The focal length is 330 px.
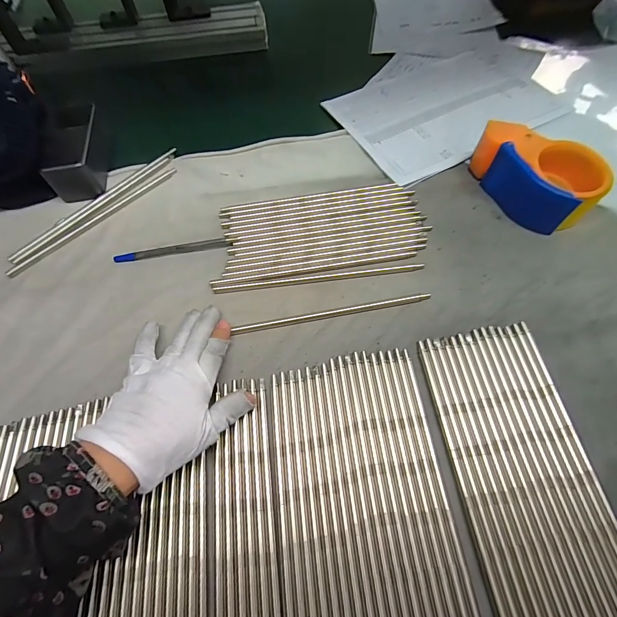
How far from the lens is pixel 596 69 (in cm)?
50.3

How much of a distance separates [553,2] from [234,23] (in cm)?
59.4

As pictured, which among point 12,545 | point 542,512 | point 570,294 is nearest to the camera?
point 12,545

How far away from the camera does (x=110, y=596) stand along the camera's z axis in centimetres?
23.9

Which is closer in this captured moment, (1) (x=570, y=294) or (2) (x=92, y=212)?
(1) (x=570, y=294)

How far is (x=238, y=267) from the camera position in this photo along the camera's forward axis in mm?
370

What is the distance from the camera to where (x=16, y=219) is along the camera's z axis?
1.370ft

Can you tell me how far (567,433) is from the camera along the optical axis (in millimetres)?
280

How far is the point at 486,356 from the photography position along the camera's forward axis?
31.2cm

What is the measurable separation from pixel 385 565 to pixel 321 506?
59 millimetres

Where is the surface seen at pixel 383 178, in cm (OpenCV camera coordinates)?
(9.7, -16.9, 43.3)

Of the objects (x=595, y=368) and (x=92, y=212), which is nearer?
(x=595, y=368)

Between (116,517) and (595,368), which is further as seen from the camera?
(595,368)

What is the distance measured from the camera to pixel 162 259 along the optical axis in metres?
0.380

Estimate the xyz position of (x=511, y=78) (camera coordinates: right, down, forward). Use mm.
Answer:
(310, -351, 512)

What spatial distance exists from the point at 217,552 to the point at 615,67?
2.633 feet

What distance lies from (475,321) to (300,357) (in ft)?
0.583

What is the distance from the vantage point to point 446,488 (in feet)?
0.864

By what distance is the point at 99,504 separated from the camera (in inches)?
7.87

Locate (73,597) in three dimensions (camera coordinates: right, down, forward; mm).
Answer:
(-146, 179, 208)

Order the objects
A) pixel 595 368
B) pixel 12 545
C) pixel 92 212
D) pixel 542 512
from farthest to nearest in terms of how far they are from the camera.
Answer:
pixel 92 212
pixel 595 368
pixel 542 512
pixel 12 545

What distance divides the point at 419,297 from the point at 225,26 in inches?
23.28

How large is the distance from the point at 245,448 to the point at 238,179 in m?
0.328
